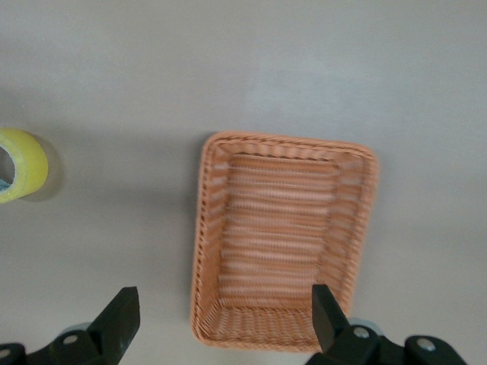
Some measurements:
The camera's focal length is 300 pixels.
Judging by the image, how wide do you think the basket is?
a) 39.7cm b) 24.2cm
b
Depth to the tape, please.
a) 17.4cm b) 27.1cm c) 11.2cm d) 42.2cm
d
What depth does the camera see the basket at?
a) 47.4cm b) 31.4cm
a
